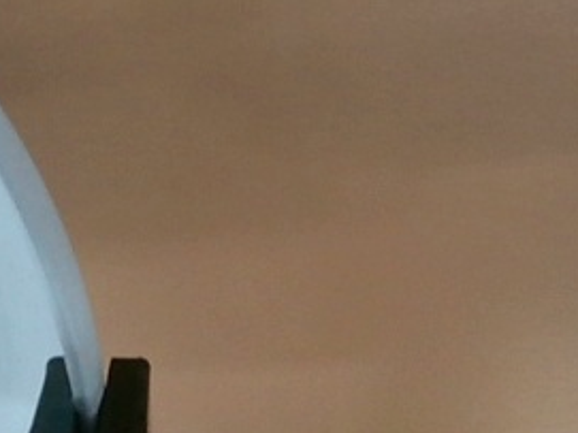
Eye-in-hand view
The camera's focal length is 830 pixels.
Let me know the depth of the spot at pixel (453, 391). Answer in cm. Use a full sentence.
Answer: Along the camera's viewing axis, the spot at pixel (453, 391) is 53.1 cm out.
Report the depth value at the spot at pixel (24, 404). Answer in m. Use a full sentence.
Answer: In camera coordinates, the spot at pixel (24, 404) has a depth of 0.189 m.
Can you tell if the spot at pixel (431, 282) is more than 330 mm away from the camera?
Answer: yes
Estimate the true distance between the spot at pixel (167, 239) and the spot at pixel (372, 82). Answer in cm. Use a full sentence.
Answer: distance from the spot at pixel (167, 239) to the spot at pixel (372, 82) is roughly 14.8 cm
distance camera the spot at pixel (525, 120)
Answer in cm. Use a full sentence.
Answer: The distance between the lens and the spot at pixel (525, 120) is 42.5 cm.
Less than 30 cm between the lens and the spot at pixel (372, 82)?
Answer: no
